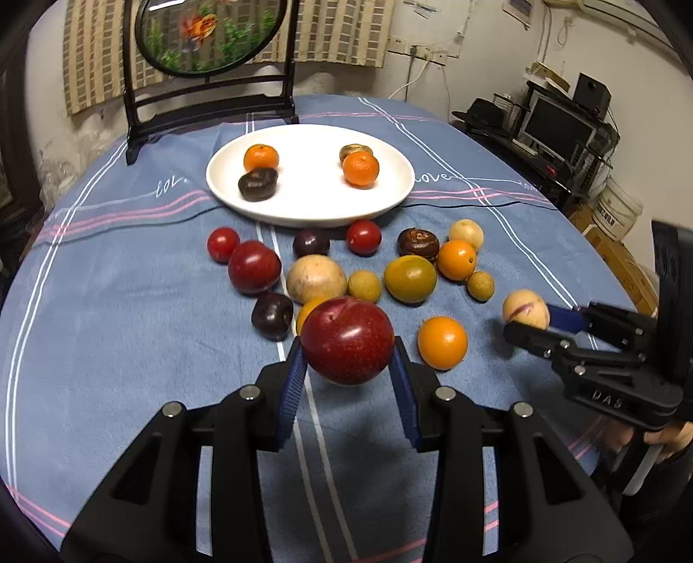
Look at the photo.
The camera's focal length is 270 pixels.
<question>Tell me if the spot at (487, 244) is beyond 20 cm from the camera.</question>
<answer>Yep</answer>
<question>Guess how far the spot at (329, 142) is from the lens.</question>
<answer>Looks like 38.0 cm.</answer>
<question>From where the camera stands, is the spot at (219, 319) or the spot at (440, 77) closer?</question>
<answer>Pretty sure it's the spot at (219, 319).</answer>
<question>Depth-wise, which is further back, the spot at (532, 263) or the spot at (462, 284)?</question>
<answer>The spot at (532, 263) is more distant.</answer>
<question>Does the gap between the lens and the spot at (500, 356) exceed 30 cm?</question>
<answer>Nope</answer>
<question>The spot at (462, 284) from the spot at (487, 244), distance?</question>
<answer>Looks like 8.6 cm.</answer>
